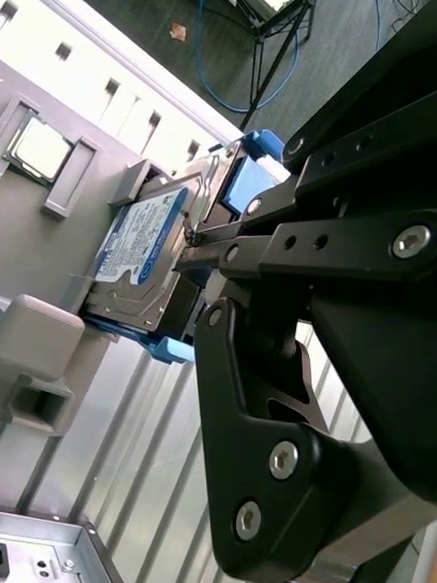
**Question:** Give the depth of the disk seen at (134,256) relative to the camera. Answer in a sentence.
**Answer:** The distance from the camera to the disk seen at (134,256) comes out to 9.6 in.

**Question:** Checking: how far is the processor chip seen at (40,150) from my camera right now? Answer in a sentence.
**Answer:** The processor chip seen at (40,150) sits 11.2 in from the camera.

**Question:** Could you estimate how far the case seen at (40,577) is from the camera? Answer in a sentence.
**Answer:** The distance from the camera to the case seen at (40,577) is 10.3 in.

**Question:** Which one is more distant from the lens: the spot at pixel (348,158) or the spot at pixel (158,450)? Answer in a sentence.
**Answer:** From the camera's viewpoint, the farther of the spot at pixel (348,158) and the spot at pixel (158,450) is the spot at pixel (158,450).

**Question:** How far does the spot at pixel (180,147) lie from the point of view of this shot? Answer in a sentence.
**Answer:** Seen from the camera, the spot at pixel (180,147) lies at a depth of 14.1 in.

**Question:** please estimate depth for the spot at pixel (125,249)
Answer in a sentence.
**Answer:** The distance from the camera to the spot at pixel (125,249) is 10.3 in.

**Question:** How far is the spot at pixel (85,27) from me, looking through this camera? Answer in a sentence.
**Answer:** The distance from the camera to the spot at pixel (85,27) is 12.3 in.

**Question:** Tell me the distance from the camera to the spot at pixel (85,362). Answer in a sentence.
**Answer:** The spot at pixel (85,362) is at a depth of 12.5 in.

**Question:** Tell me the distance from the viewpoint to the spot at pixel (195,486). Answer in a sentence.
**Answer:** The spot at pixel (195,486) is at a depth of 14.8 in.

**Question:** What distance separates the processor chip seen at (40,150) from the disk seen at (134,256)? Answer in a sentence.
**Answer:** The 3D distance between the processor chip seen at (40,150) and the disk seen at (134,256) comes to 4.4 in.

